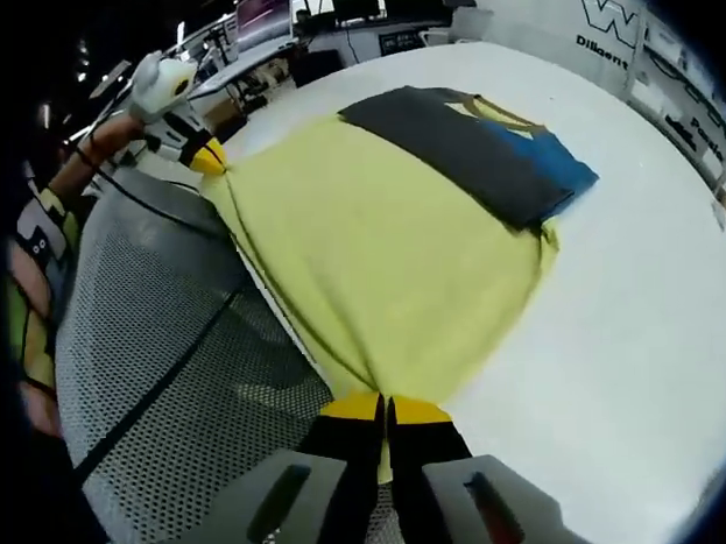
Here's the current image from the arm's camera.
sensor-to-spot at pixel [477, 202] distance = 19 cm
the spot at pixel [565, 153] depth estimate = 20 cm
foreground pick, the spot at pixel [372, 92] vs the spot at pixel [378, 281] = the spot at pixel [378, 281]
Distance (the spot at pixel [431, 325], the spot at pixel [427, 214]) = 9 cm
